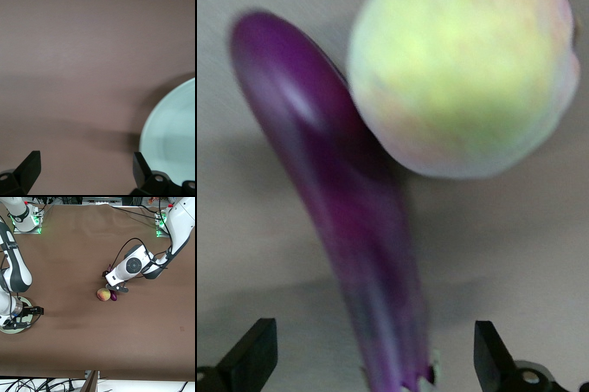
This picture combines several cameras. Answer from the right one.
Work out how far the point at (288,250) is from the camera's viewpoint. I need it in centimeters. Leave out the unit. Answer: 16.9
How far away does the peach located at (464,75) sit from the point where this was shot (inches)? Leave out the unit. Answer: 3.6
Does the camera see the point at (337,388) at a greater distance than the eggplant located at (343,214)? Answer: yes
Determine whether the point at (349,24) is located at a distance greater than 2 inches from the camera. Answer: yes
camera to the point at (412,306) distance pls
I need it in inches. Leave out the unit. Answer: 6.6
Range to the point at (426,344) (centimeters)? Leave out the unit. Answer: 18.3
